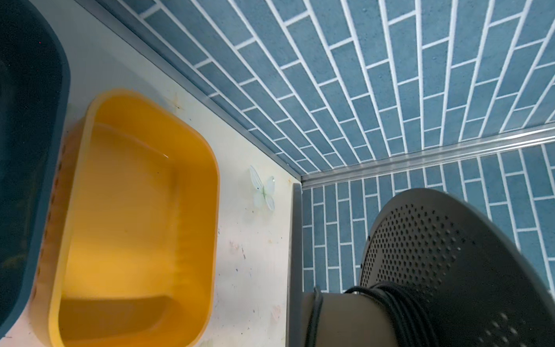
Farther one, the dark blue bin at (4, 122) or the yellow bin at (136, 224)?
the yellow bin

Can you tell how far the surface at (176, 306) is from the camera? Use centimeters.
32.6cm

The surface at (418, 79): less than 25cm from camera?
no

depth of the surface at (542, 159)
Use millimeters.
582mm

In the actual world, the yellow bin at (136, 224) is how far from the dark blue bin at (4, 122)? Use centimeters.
13.8cm

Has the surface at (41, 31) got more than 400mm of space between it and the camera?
no

